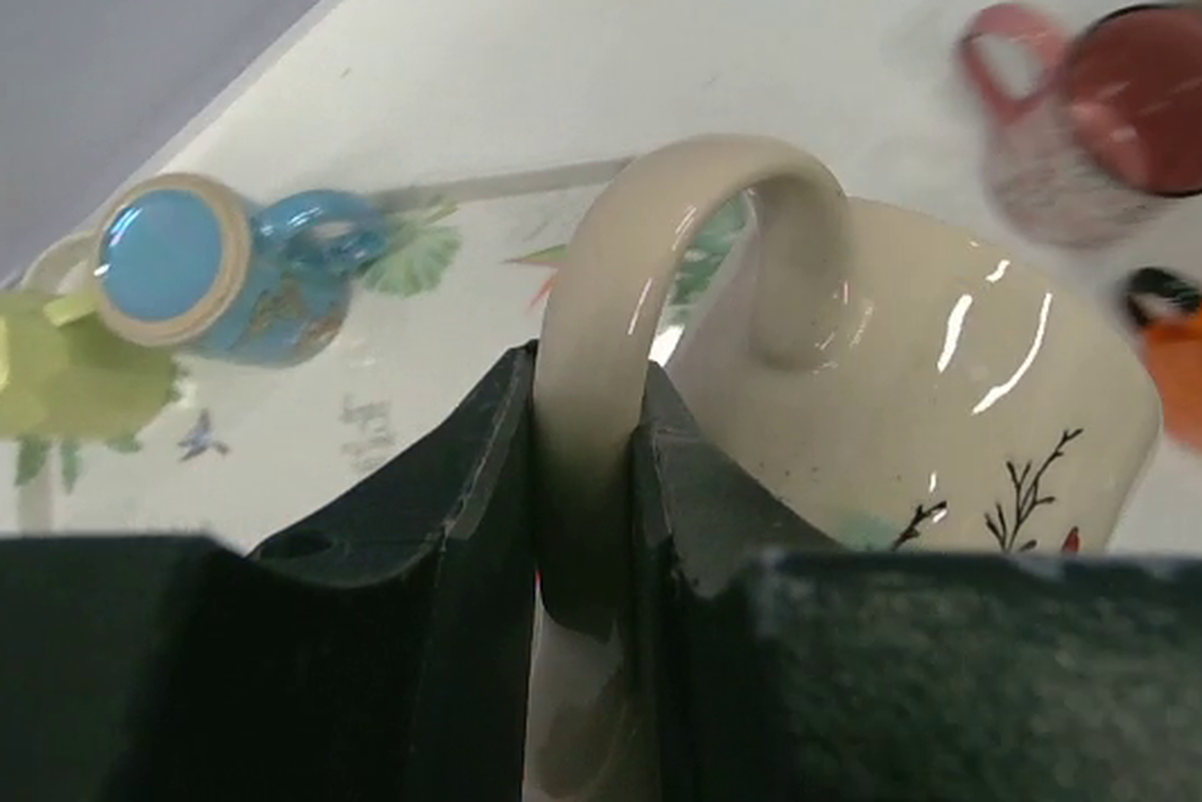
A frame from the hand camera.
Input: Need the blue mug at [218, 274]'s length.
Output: around 13.3 centimetres
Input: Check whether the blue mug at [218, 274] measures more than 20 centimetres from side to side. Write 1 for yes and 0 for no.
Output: 0
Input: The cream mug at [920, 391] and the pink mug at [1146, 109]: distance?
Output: around 36.5 centimetres
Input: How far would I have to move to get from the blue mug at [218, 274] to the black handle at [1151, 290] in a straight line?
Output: around 43.0 centimetres
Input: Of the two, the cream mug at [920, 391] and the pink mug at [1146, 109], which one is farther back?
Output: the pink mug
